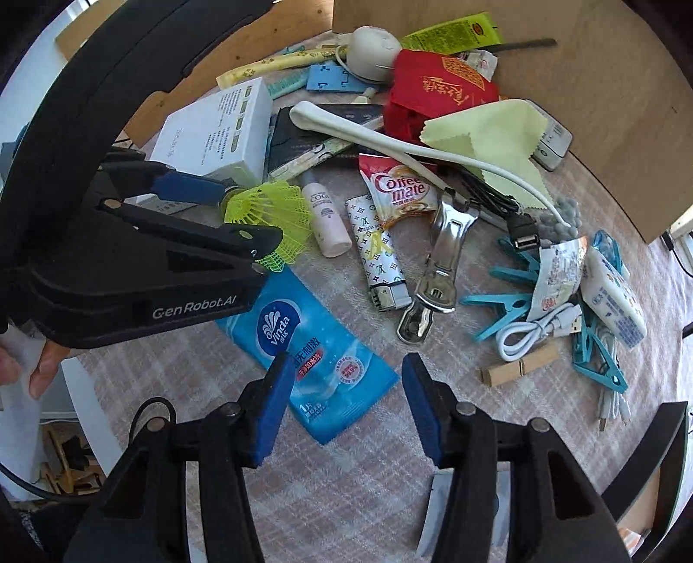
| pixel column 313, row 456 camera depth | 14 centimeters. |
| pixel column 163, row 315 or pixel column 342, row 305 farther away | Pixel column 342, row 305. |
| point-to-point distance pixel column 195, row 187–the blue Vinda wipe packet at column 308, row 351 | 13 centimeters. |
